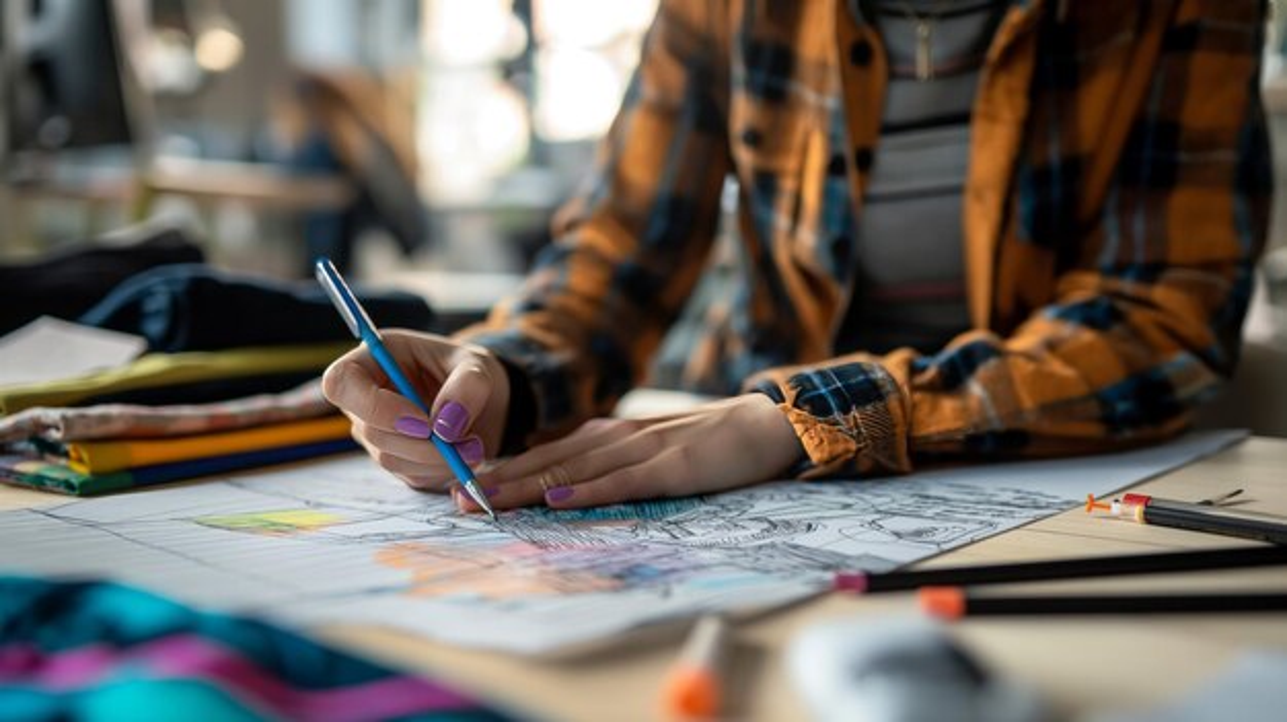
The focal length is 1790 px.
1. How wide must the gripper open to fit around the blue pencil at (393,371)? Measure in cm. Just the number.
0.8
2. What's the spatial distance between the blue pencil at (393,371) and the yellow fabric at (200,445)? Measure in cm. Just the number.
12.4
